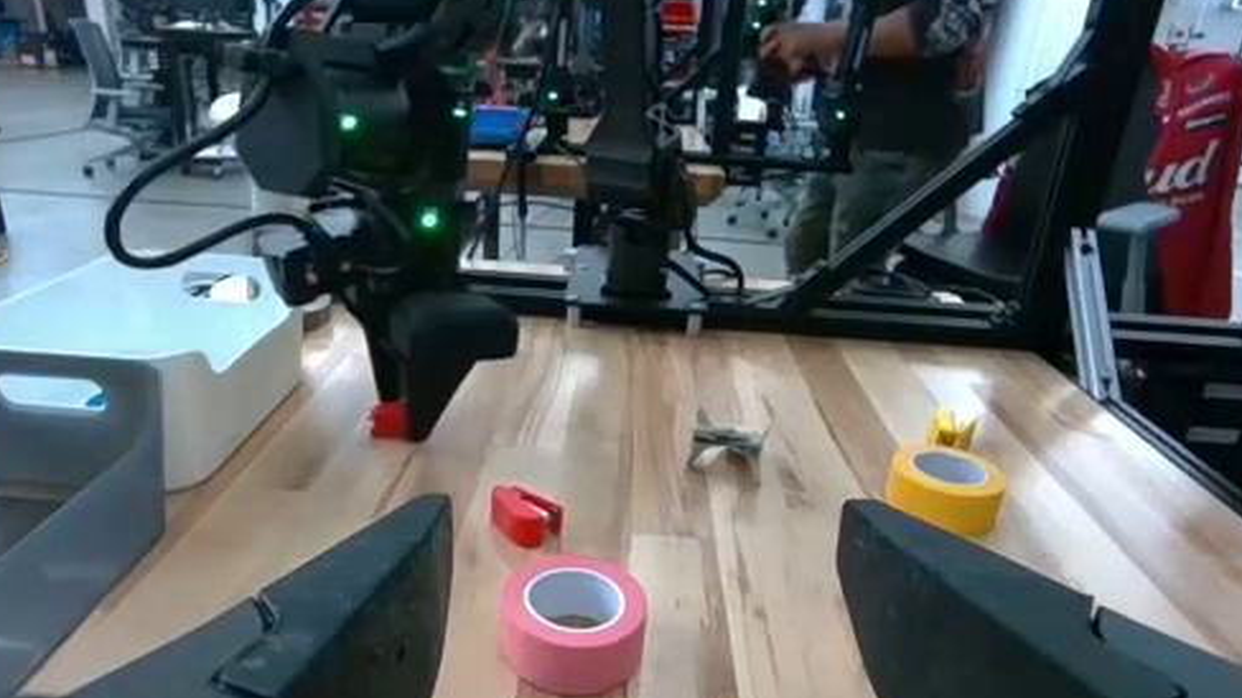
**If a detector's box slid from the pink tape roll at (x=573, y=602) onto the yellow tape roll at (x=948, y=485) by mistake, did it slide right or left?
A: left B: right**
B

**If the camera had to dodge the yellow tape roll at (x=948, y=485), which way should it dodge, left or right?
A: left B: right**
A

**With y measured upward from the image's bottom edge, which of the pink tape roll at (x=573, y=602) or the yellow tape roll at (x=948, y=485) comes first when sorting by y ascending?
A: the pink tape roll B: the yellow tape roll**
A

